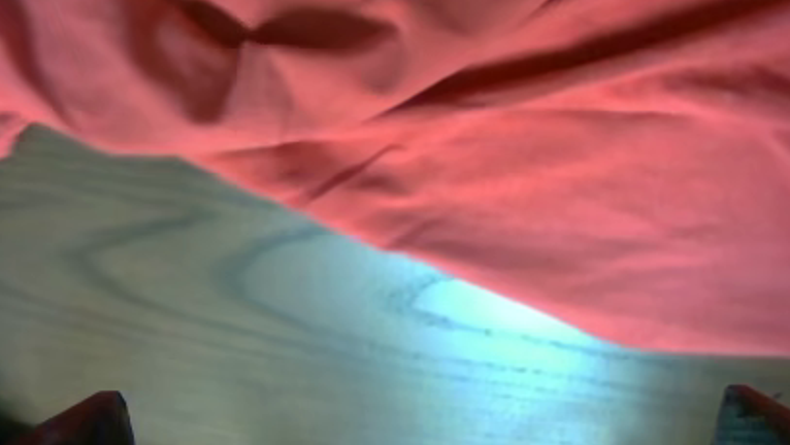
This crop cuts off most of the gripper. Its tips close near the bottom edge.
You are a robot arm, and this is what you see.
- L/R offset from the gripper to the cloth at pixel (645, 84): 9 centimeters to the right
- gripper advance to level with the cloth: 17 centimeters
